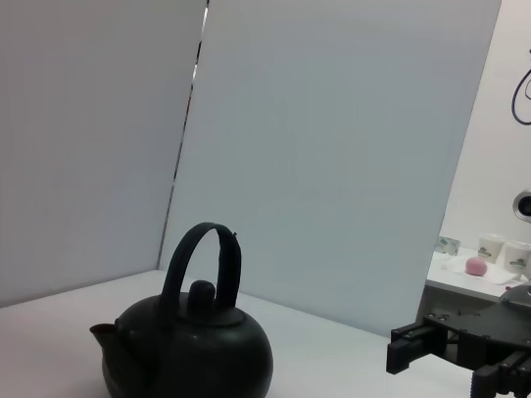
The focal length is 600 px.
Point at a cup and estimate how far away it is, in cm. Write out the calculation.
Pixel: (516, 250)
Opposite edges: (513, 273), (520, 242)
Span in the image = sqrt((520 - 513)^2 + (273 - 242)^2) = 32 px
Real span: about 11.7 cm
Depth = focal length * real span / span in the image = 600 * 11.7 / 32 = 219.4 cm
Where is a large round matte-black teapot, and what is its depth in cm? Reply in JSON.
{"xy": [188, 358], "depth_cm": 41.8}
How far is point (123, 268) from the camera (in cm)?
84.9
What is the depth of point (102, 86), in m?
0.686
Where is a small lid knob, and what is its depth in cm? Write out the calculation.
Pixel: (201, 296)
Opposite edges: (201, 280), (201, 310)
Span in the image = 310 - 280 = 30 px
Real span: about 2.3 cm
Depth = focal length * real span / span in the image = 600 * 2.3 / 30 = 46.0 cm
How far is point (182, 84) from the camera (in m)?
0.859
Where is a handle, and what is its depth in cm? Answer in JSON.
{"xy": [229, 264], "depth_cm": 49.2}
